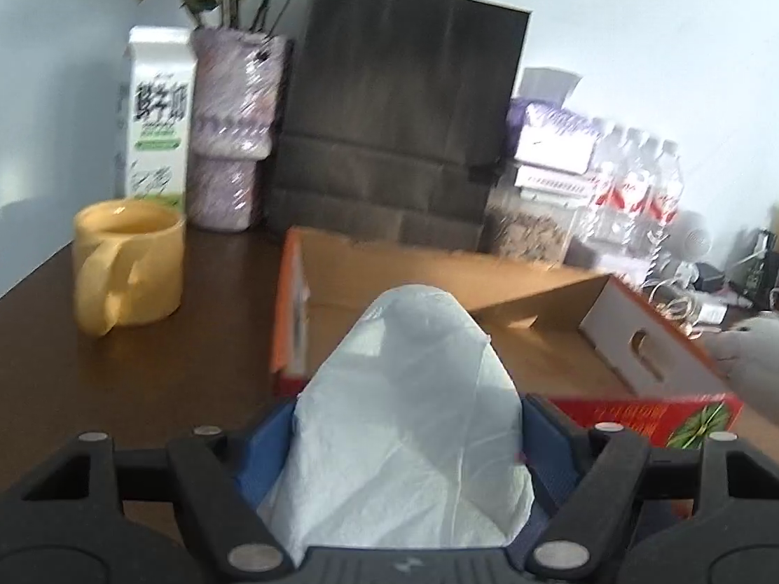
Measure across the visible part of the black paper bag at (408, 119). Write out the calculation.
True span: about 25.1 cm
Opposite edges: (288, 95), (503, 139)
Apparent span = sqrt((503 - 288)^2 + (139 - 95)^2) = 219 px
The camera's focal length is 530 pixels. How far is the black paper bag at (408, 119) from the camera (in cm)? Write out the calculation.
Depth = focal length * true span / apparent span = 530 * 25.1 / 219 = 60.7 cm
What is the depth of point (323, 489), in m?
0.11
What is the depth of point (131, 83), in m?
0.46
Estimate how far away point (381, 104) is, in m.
0.57
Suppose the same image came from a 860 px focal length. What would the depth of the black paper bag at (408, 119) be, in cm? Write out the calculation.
Depth = focal length * true span / apparent span = 860 * 25.1 / 219 = 98.6 cm
